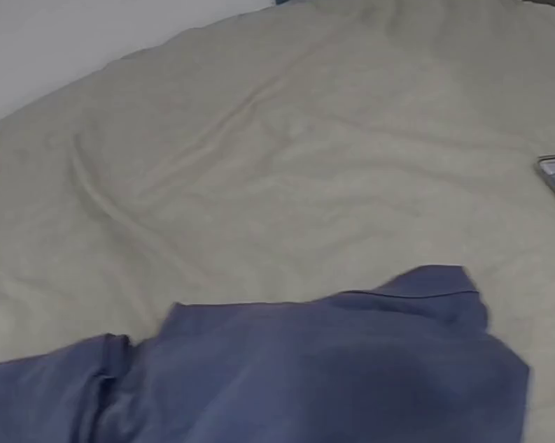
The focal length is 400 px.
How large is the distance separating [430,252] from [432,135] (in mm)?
133

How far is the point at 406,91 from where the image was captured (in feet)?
1.275

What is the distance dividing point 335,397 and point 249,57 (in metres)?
0.550

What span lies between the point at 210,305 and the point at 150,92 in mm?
470

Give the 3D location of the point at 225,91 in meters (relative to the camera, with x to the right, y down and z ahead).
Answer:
(-0.057, -0.166, 0.498)

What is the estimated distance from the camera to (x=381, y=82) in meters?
0.413

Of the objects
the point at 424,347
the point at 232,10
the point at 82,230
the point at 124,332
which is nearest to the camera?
the point at 424,347

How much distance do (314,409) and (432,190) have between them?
0.626ft

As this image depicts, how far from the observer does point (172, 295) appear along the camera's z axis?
246 millimetres

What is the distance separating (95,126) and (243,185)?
13.52 inches

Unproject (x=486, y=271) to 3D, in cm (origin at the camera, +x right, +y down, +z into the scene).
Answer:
(12.4, 2.1, 22.0)

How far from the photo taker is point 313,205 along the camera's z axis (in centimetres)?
28.8

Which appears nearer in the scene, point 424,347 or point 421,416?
point 421,416

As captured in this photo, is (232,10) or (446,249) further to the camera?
(232,10)

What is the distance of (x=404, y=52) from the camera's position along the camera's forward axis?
46.8 cm

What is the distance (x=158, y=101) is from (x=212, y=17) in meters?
0.652

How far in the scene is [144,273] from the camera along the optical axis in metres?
0.269

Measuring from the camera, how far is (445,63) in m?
0.423

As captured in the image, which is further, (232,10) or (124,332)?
(232,10)

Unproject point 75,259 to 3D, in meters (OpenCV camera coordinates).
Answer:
(-0.167, 0.028, 0.301)

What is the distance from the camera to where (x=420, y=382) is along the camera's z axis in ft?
0.508

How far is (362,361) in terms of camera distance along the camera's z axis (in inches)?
6.15

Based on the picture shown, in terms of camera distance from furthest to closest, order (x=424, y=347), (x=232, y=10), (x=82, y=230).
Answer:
1. (x=232, y=10)
2. (x=82, y=230)
3. (x=424, y=347)
